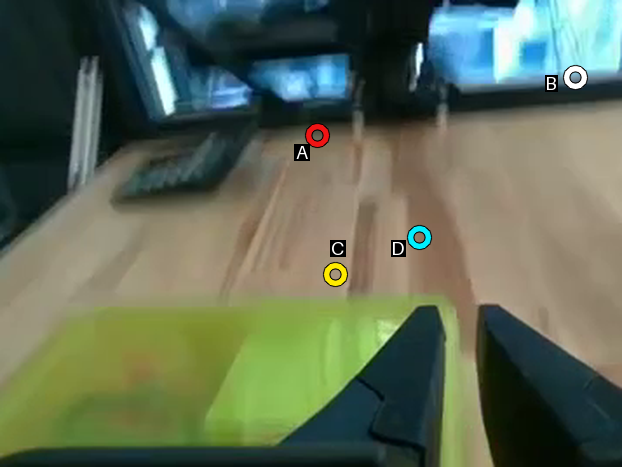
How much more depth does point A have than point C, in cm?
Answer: 29.8 cm
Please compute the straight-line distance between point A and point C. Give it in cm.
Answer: 33.7 cm
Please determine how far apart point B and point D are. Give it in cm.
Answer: 44.5 cm
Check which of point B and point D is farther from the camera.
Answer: point B
